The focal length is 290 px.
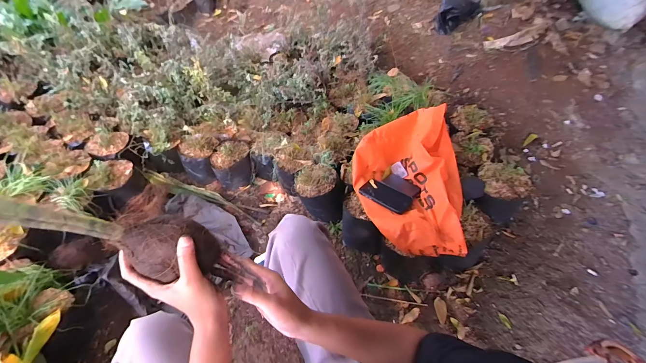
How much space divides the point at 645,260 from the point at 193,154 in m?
1.464

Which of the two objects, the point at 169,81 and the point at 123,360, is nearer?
the point at 123,360

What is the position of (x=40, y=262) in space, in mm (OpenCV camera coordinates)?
(-806, 232, 825)

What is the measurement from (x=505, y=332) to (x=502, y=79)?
3.184 ft

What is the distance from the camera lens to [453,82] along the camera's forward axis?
130.9 centimetres

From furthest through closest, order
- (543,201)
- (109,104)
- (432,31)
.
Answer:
(432,31), (109,104), (543,201)

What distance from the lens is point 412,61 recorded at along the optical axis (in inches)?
59.75

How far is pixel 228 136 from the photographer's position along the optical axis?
3.868 ft

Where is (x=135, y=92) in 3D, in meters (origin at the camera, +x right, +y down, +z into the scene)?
(-0.689, -0.328, 1.066)

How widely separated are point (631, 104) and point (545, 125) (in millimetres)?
324

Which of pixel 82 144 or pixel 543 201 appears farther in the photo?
pixel 82 144

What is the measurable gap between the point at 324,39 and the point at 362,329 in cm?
124.8

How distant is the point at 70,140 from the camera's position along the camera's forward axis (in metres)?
1.101

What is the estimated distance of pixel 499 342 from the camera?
2.447ft

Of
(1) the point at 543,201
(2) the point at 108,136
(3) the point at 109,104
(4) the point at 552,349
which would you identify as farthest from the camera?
(3) the point at 109,104

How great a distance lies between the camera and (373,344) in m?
0.387

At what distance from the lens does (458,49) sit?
132.4cm

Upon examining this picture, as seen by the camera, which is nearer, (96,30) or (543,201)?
(543,201)

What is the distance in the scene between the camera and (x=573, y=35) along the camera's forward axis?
51.93 inches

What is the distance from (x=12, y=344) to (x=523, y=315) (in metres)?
1.276

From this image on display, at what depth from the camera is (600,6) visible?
138.6cm

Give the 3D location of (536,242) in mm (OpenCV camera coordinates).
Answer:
(657, 188, 892)

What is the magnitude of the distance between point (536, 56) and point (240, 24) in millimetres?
1669
